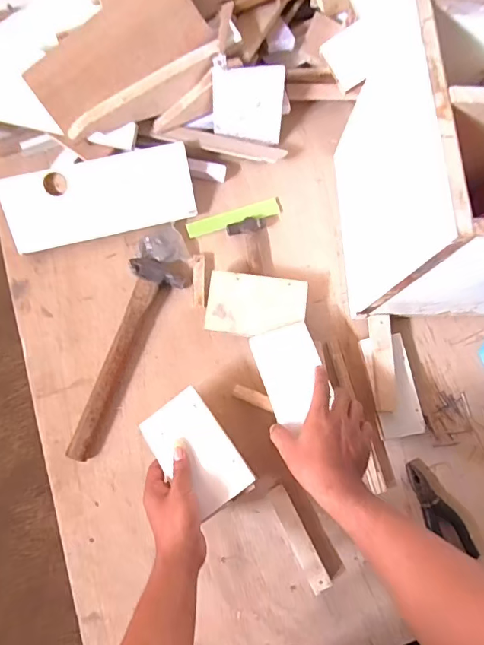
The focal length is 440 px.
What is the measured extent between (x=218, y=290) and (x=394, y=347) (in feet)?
0.90

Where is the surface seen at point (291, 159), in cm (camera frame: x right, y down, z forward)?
(8.4, -27.5, 73.9)

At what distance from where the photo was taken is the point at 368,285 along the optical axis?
67.7 centimetres

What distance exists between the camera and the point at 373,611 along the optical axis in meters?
0.59

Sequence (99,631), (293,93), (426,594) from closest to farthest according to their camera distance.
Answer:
(426,594) < (99,631) < (293,93)

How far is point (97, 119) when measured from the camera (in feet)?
2.02

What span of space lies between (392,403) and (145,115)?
0.56 metres

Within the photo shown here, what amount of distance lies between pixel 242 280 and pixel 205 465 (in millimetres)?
269

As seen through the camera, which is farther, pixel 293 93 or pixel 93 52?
pixel 293 93

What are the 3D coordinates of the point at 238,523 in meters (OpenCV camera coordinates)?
(-0.005, 0.282, 0.615)

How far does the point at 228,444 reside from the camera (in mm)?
568

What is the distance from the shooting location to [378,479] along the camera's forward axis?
0.62m

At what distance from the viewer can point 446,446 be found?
0.64m

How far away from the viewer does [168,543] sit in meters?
0.49

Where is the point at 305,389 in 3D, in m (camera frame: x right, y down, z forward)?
(0.087, 0.092, 0.603)

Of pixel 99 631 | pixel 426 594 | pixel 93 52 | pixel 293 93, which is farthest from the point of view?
pixel 293 93

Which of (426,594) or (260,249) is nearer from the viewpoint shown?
(426,594)

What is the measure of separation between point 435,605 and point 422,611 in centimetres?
1.5

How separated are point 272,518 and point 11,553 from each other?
973 mm

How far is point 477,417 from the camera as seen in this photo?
0.66 metres

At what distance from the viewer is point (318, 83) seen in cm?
73.5

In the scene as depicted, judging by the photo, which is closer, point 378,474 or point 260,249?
point 378,474

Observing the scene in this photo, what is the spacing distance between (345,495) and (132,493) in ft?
1.01
